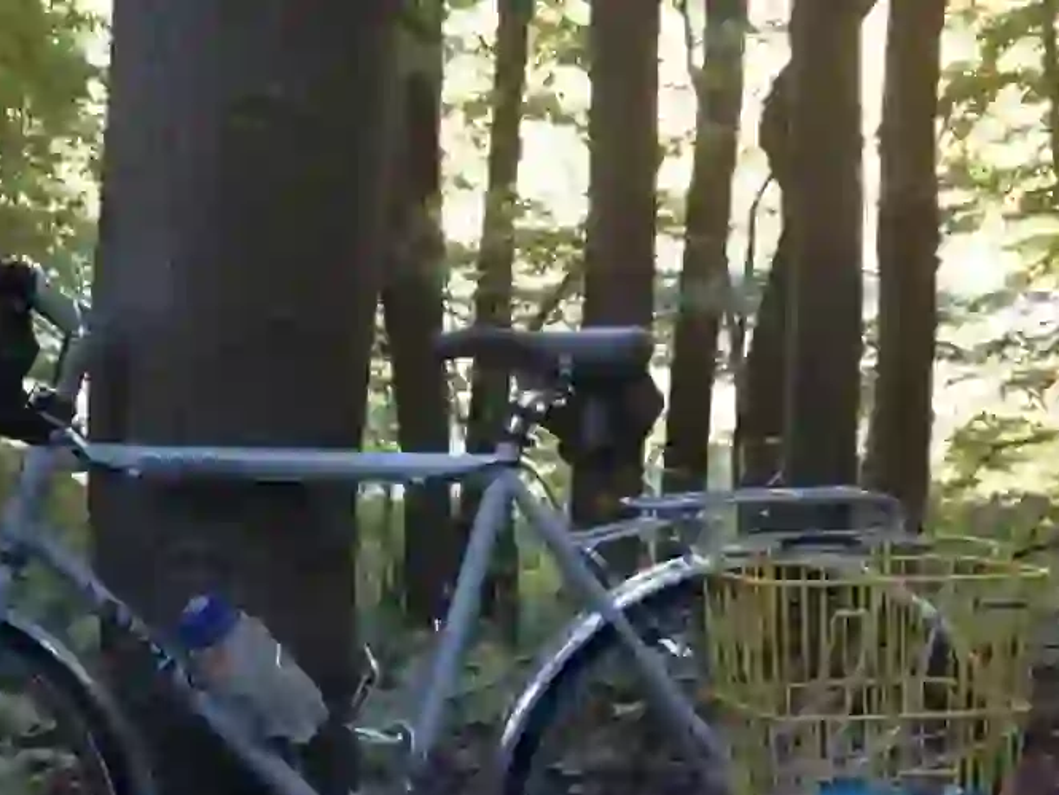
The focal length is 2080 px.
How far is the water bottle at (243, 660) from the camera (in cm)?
332.2
